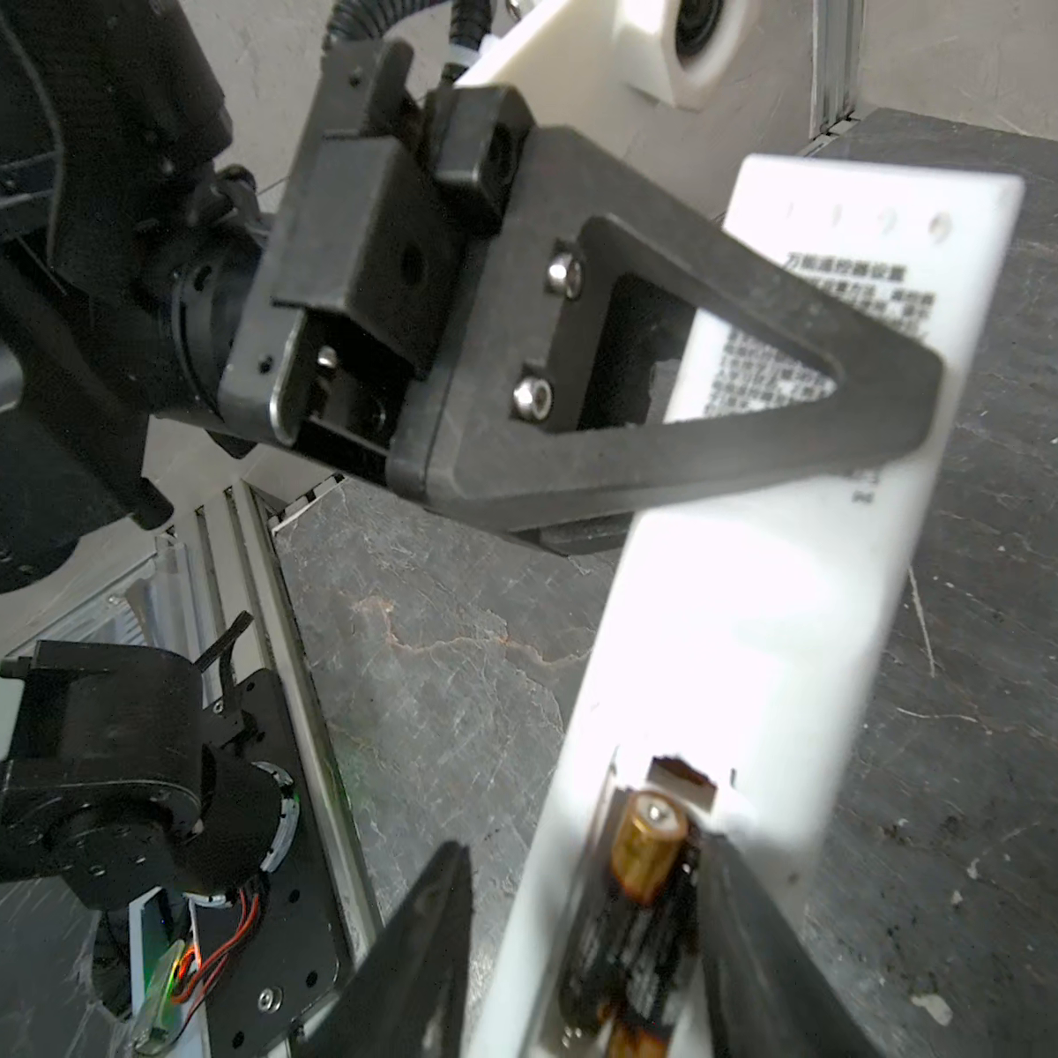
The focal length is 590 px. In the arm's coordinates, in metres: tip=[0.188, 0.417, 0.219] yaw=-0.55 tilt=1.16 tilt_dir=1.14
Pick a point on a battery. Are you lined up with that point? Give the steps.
Battery: pixel (639, 880)
Where the gripper would land if it went straight down: (601, 884)
Gap right in the picture ≈ 0.008 m
Gap up in the picture ≈ -0.001 m
Picture right, in the arm's axes = (cos(yaw), sin(yaw)) = (cos(-0.55), sin(-0.55)) = (0.853, -0.523)
Picture up, in the arm's axes = (-sin(yaw), cos(yaw)) = (0.523, 0.853)
Move = gap right * picture right + gap up * picture up = 0.008 * (0.853, -0.523) + (-0.001) * (0.523, 0.853) = (0.006, -0.005) m
New position = tip + move = (0.188, 0.417) + (0.006, -0.005) = (0.194, 0.412) m
Length of the move = sqrt(0.006^2 + (-0.005)^2) = 0.008 m
Lined up (within 0.02 m)? 0.008 < 0.02, so yes
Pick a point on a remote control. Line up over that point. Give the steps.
Remote control: pixel (769, 596)
Where the gripper would land if it went straight down: (601, 884)
Gap right in the picture ≈ 0.036 m
Gap up in the picture ≈ 0.035 m
Picture right, in the arm's axes = (cos(yaw), sin(yaw)) = (cos(-0.55), sin(-0.55)) = (0.853, -0.523)
Picture up, in the arm's axes = (-sin(yaw), cos(yaw)) = (0.523, 0.853)
Move = gap right * picture right + gap up * picture up = 0.036 * (0.853, -0.523) + 0.035 * (0.523, 0.853) = (0.049, 0.011) m
New position = tip + move = (0.188, 0.417) + (0.049, 0.011) = (0.237, 0.428) m
Length of the move = sqrt(0.049^2 + 0.011^2) = 0.050 m
Lined up already (within 0.02 m)? 0.050 >= 0.02, so no
